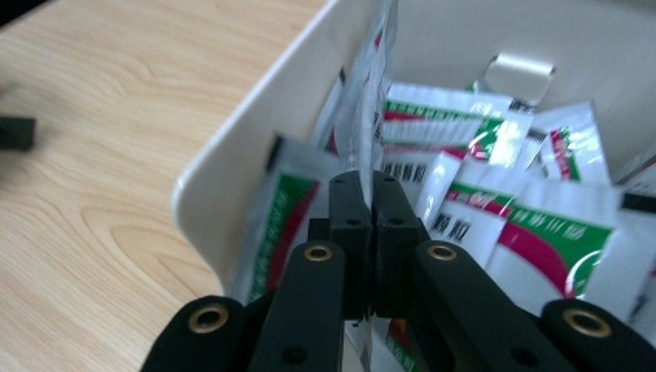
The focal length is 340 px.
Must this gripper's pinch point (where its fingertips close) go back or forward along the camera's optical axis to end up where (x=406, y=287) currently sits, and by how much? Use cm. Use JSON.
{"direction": "back", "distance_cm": 3.3}

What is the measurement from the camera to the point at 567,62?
0.441ft

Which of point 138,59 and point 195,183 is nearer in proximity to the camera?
point 195,183

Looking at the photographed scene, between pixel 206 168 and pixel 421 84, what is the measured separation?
0.128 metres

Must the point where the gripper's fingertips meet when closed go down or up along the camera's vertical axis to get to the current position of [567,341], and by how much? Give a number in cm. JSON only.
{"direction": "down", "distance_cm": 1.8}

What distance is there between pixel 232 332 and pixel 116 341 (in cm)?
15.0

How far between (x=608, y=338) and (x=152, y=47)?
35.4 centimetres

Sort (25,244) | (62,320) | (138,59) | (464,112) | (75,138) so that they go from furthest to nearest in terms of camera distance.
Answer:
(138,59), (75,138), (25,244), (62,320), (464,112)

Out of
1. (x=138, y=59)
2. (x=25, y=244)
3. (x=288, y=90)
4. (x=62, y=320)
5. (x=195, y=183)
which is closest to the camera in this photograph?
(x=195, y=183)

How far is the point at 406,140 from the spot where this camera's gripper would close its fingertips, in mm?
57

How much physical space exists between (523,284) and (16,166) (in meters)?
0.308

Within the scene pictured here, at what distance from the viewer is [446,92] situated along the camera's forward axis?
0.158m

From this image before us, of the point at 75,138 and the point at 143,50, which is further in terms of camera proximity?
the point at 143,50

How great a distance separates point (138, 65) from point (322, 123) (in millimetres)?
248

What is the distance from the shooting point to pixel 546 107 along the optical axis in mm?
152

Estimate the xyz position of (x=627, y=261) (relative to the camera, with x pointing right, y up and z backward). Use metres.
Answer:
(0.071, -0.018, -0.079)

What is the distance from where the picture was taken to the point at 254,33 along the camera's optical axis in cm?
30.3

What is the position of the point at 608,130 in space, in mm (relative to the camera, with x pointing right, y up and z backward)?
(125, 24, -148)

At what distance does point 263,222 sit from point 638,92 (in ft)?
0.497

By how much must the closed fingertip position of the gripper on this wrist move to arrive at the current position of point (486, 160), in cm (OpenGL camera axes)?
(5.8, 1.7, -2.9)

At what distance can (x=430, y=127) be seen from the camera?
155mm

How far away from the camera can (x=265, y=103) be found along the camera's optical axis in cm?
9.1

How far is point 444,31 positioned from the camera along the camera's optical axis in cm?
14.6

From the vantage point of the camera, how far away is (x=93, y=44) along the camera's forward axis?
0.311 metres

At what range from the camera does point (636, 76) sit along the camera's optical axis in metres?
0.127

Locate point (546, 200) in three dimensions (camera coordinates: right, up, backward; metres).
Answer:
(0.064, -0.004, -0.098)

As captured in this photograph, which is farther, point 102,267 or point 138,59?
point 138,59
